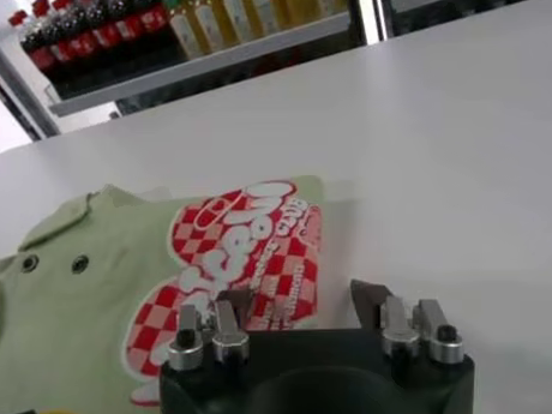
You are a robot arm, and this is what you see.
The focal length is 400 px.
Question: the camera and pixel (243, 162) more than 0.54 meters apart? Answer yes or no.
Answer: no

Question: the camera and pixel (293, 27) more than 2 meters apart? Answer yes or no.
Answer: no

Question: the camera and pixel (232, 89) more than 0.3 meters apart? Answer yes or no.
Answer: yes

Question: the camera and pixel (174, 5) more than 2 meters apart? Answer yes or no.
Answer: no

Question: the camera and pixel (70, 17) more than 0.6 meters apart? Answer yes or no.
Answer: yes

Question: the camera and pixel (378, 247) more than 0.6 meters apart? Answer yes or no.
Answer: no

